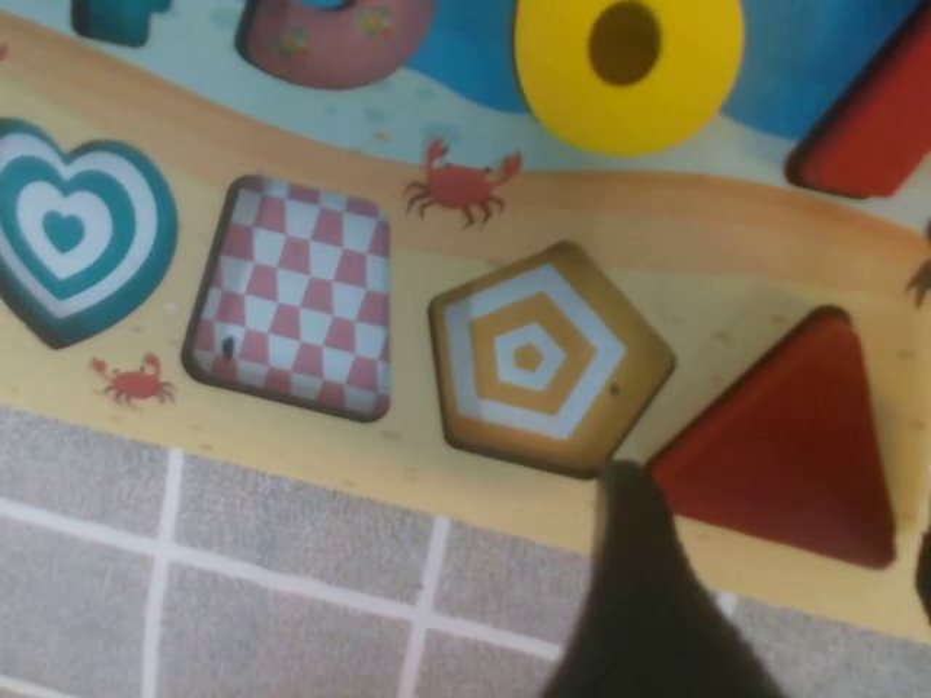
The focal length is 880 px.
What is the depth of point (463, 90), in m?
0.126
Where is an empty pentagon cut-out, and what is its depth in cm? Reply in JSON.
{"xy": [540, 356], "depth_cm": 13.5}
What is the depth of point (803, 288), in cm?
12.4
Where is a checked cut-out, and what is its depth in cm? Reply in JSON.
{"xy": [298, 298], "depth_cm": 14.0}
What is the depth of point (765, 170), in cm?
12.1
